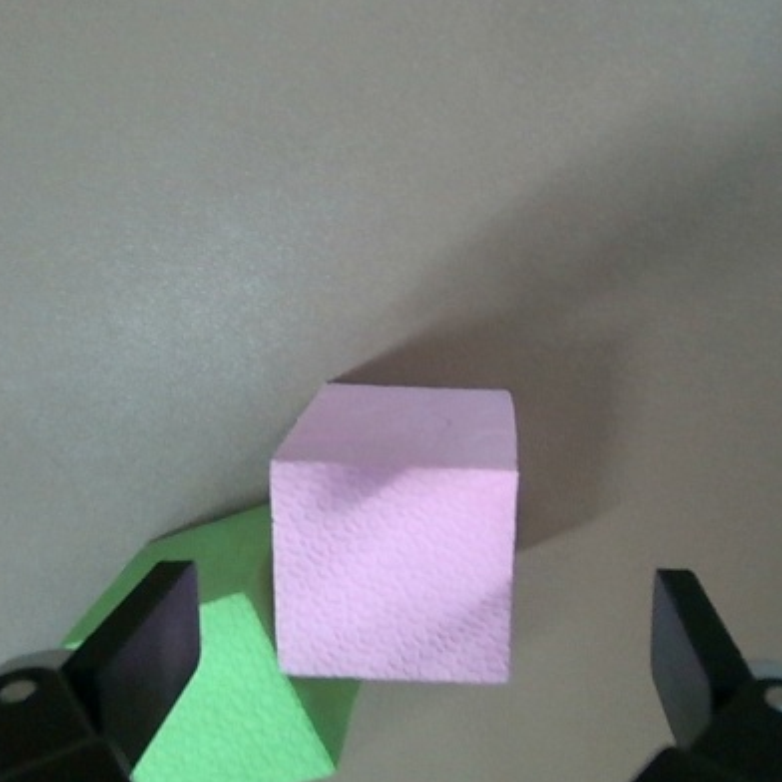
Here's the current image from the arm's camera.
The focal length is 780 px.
> If things can only be pushed rightward in the camera's view, which of the pink block seen at 391,477 or the green block seen at 250,725 should be pushed to widen the gap between them? Format: JSON
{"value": "the pink block"}
> Would turning the camera right swing it toward or away from the green block seen at 250,725? Format: JSON
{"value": "away from"}
